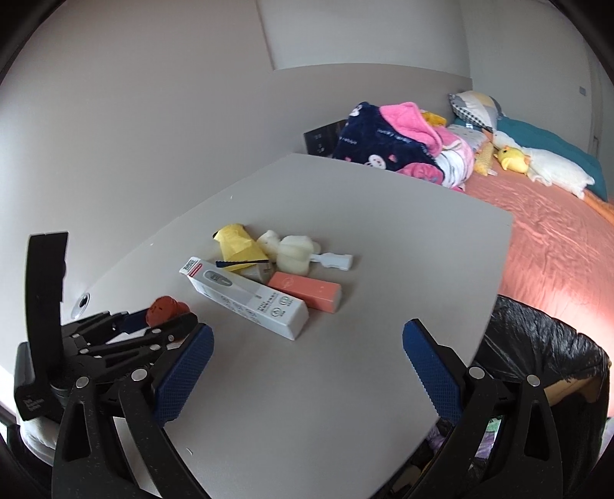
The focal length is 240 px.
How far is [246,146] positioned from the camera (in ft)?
1.501

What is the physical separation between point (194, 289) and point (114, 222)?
0.250 m

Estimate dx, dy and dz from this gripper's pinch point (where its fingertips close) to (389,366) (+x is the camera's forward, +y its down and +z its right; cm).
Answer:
(3.0, 4.6, 6.1)

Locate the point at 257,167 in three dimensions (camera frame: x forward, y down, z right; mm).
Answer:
(499, -205, -113)

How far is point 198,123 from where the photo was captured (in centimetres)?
36.0

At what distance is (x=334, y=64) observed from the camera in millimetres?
491

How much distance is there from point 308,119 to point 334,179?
26.5 cm

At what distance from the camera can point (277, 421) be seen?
0.144m

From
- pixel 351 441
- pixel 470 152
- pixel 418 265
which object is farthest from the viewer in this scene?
pixel 470 152

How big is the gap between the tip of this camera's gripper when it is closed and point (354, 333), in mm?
74

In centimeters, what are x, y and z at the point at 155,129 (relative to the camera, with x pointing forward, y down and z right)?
(30.8, -23.0, -27.1)

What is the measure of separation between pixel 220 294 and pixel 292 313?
0.077 meters

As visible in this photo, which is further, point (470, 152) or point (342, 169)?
point (470, 152)

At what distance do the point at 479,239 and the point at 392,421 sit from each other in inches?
8.81

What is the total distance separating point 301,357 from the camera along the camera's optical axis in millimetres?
180

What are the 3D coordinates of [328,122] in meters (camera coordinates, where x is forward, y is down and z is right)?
(0.578, -0.377, 0.057)

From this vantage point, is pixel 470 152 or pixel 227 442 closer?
pixel 227 442

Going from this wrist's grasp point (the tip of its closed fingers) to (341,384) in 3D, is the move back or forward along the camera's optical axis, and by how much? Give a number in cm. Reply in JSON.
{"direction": "forward", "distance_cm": 2.9}

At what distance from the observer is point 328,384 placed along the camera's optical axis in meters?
0.159

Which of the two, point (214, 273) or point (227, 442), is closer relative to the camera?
point (227, 442)

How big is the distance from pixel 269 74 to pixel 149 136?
29.1 cm

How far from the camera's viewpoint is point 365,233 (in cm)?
27.4

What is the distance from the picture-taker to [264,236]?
26.6 centimetres

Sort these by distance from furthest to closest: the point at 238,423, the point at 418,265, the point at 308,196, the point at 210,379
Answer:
the point at 308,196 → the point at 418,265 → the point at 210,379 → the point at 238,423

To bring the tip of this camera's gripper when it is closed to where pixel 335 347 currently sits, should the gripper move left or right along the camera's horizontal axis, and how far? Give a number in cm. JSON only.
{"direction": "right", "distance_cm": 2.2}

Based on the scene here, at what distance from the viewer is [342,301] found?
8.38 inches

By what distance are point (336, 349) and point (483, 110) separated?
1839mm
